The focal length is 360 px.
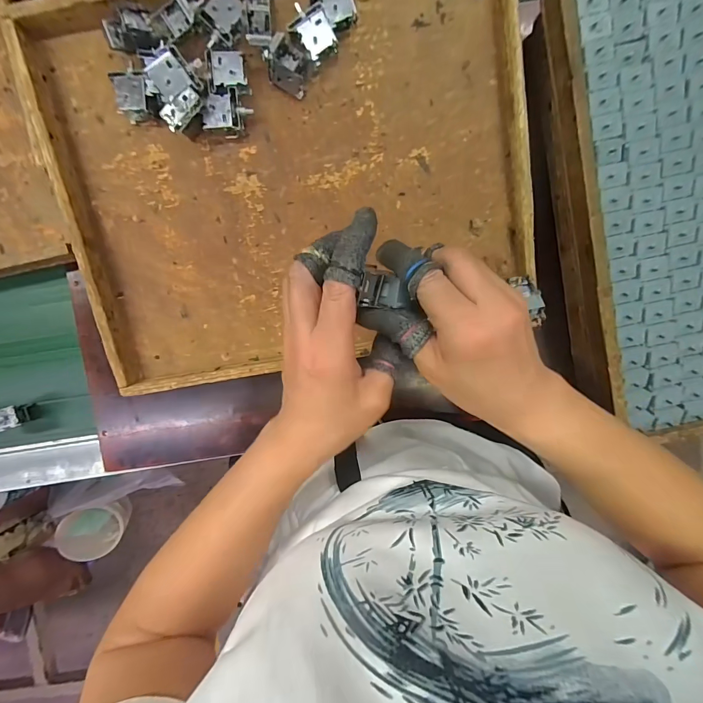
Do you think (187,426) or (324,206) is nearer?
(324,206)

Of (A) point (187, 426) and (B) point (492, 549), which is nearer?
(B) point (492, 549)

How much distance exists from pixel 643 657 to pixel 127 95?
21.82 inches

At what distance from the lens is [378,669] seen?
0.155 m

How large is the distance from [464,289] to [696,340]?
1.125ft

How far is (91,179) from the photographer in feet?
1.294

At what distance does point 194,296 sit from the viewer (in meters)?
0.426

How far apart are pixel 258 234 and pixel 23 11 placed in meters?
0.286

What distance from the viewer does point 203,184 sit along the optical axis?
40.1 centimetres

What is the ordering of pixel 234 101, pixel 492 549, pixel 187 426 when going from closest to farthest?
pixel 492 549 → pixel 234 101 → pixel 187 426

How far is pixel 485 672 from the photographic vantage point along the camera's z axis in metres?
0.155

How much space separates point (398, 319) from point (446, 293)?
0.036 meters

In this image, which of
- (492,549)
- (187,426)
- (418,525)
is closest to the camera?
(492,549)

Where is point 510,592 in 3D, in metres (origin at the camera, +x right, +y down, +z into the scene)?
(0.080, 0.121, 0.181)

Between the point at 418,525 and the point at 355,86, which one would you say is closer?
the point at 418,525

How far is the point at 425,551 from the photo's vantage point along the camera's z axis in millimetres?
206

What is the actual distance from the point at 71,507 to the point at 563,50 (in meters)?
1.048

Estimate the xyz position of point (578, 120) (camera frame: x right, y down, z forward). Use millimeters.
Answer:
(223, -226, 354)

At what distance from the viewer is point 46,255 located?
40.7 centimetres

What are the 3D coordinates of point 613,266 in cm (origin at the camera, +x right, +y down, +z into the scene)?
(27.0, -8.8, 37.2)

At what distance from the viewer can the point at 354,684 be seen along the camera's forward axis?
0.153 metres

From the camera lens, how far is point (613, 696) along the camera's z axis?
142 mm

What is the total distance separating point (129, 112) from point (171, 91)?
0.072m
